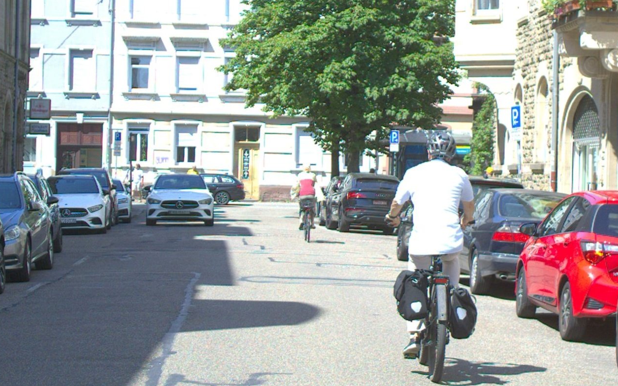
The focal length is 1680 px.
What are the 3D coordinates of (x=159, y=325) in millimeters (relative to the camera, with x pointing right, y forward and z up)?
(-1474, 16483, -1299)

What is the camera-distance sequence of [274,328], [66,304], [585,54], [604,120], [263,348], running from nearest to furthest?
[263,348], [274,328], [66,304], [585,54], [604,120]

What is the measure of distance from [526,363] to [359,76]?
3977cm

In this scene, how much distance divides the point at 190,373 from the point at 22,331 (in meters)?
3.66

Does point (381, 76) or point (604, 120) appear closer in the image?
point (604, 120)

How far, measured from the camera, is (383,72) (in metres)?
55.1

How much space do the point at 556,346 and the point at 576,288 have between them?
106cm

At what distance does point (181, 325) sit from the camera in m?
16.4

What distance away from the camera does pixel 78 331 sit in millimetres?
15767

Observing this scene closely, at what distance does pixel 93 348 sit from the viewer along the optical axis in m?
14.4

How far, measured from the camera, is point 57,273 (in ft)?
80.8

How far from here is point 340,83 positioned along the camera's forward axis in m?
53.6

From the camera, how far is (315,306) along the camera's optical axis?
61.8ft

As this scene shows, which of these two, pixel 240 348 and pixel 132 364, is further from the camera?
pixel 240 348

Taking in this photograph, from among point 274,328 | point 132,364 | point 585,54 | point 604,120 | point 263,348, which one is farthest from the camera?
point 604,120

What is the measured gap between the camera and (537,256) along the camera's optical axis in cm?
1871

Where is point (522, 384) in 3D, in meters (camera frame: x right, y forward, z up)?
(1.60, 12.64, -1.43)

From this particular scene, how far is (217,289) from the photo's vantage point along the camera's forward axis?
70.1 feet

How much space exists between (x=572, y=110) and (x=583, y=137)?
2.74 feet

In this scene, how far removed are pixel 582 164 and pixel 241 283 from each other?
1659cm

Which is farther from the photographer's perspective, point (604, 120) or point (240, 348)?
point (604, 120)

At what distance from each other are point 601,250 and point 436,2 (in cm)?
3939

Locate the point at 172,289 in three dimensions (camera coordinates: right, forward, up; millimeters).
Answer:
(-1717, 21199, -1207)
